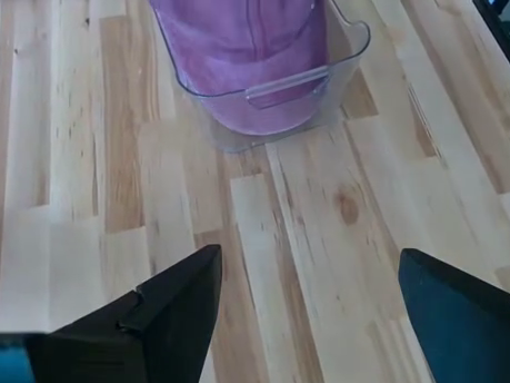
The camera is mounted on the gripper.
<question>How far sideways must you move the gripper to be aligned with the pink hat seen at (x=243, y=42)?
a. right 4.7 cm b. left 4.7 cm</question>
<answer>b.</answer>
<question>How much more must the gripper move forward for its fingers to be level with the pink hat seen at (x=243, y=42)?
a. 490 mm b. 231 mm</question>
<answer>b.</answer>
